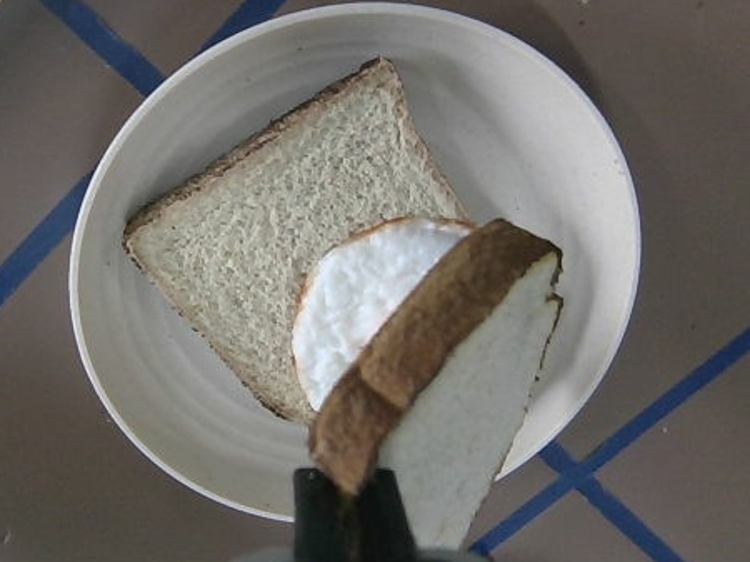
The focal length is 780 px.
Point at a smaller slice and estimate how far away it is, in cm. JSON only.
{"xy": [284, 239], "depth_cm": 26.6}
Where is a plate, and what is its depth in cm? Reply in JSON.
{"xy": [549, 154], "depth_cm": 26.6}
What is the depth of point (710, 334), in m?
0.316
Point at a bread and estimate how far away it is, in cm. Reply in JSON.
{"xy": [469, 369], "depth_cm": 16.4}
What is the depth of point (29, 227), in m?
0.279
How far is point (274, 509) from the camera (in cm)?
30.0
